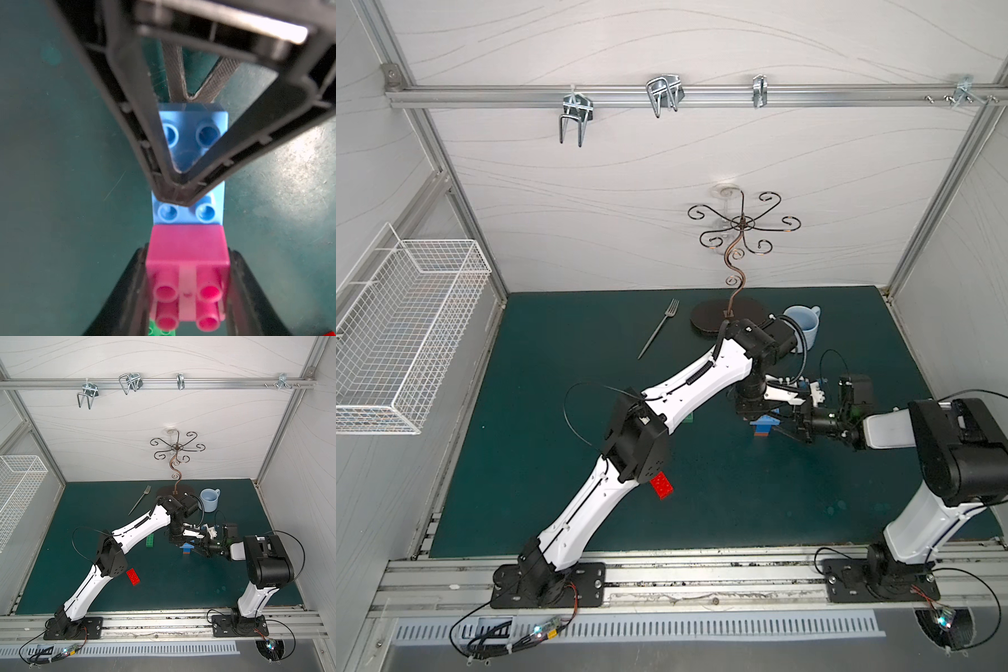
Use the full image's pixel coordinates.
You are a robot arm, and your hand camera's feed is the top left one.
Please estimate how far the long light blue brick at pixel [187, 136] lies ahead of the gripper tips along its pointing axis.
0.7 inches
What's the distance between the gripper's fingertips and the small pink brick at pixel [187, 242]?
0.6 inches
